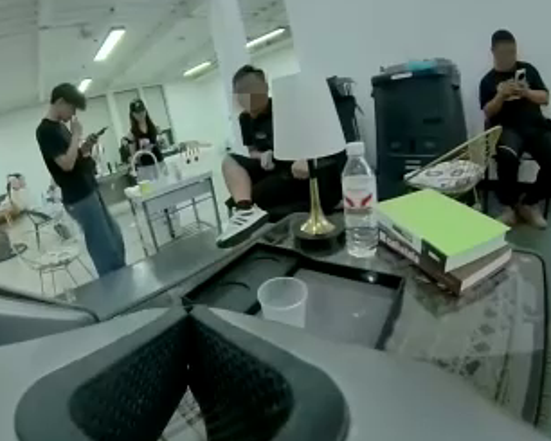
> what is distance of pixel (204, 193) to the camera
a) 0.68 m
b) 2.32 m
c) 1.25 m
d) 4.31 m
b
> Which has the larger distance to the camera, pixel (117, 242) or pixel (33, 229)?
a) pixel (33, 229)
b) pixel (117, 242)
a
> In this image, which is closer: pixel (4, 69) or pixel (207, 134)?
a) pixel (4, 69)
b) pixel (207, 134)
a
